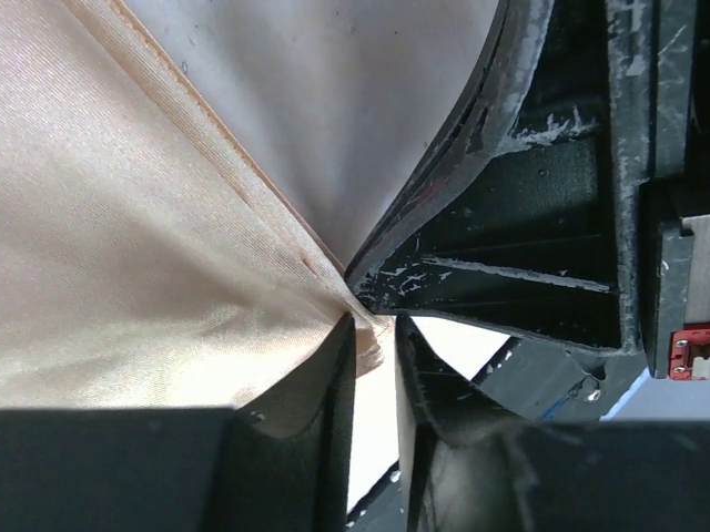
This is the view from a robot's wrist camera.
How far into the scene is the surface at 149,411, counting from the camera?
Options: 15 mm | 23 mm | 35 mm
35 mm
Please tell me the depth of the surface at 505,368 as seen from the camera.
Options: 224 mm | 147 mm
224 mm
Depth to the surface at 125,274, please.
Options: 255 mm | 178 mm | 125 mm
125 mm
Which has more distance from the camera: the surface at 129,170 or the surface at 423,69?
Options: the surface at 423,69 | the surface at 129,170
the surface at 423,69
How far away from the viewer does the surface at 474,183 sit?
Options: 296 mm | 174 mm | 60 mm | 102 mm
102 mm
Give the depth of the surface at 539,243 relative to the camera.
Options: 109 mm | 229 mm
109 mm
